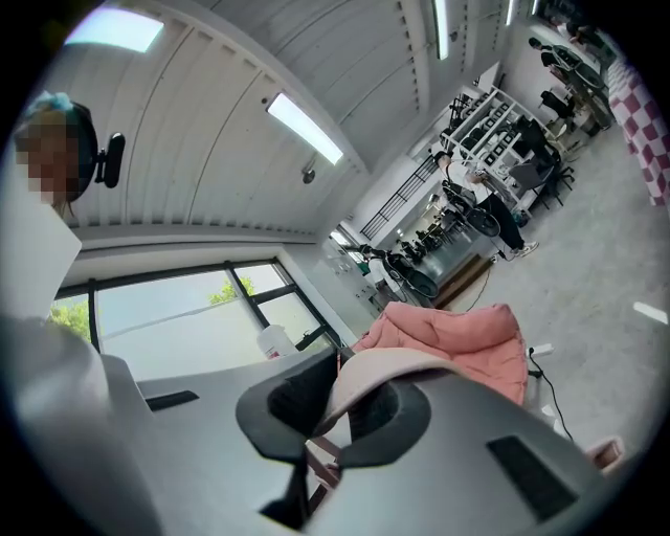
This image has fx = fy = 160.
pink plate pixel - pink plate not visible
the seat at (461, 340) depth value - 2.1 feet
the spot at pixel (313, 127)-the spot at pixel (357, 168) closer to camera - the spot at pixel (313, 127)
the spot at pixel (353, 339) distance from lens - 8.0 feet
